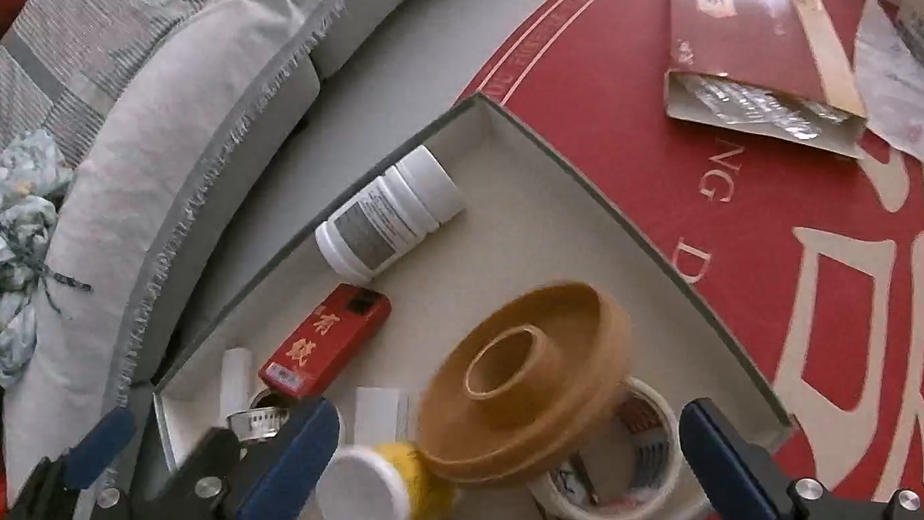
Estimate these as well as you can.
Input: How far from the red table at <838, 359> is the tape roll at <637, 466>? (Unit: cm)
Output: 10.6 centimetres.
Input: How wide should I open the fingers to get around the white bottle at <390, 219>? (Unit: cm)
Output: 3.7 centimetres.
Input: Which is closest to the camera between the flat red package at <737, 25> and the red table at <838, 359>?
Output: The red table.
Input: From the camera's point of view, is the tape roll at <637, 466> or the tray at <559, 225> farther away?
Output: The tray.
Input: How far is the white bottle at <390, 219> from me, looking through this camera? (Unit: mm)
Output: 176 millimetres.
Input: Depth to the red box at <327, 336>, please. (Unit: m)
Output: 0.172 metres.
